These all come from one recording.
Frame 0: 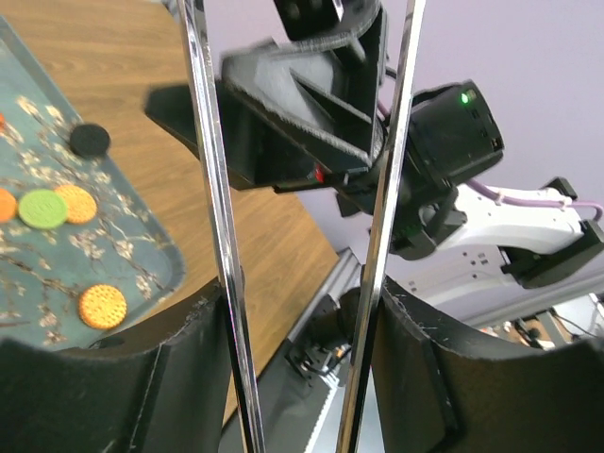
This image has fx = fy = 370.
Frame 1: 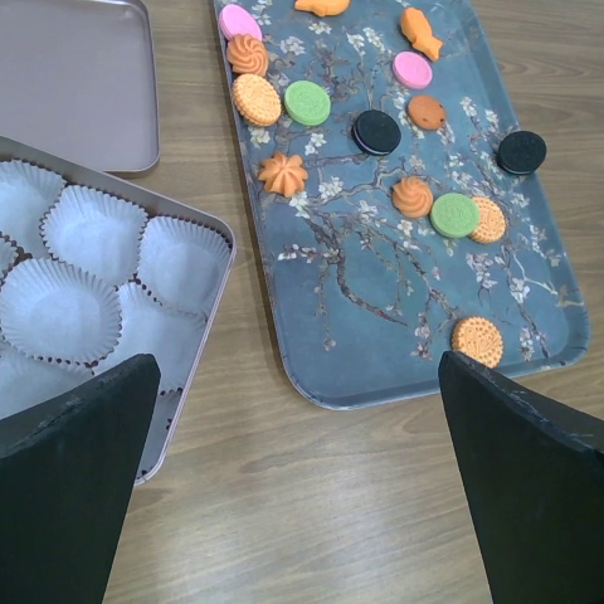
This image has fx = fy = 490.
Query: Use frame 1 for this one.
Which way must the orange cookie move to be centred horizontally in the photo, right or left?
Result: left
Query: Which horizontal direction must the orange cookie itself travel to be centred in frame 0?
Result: right
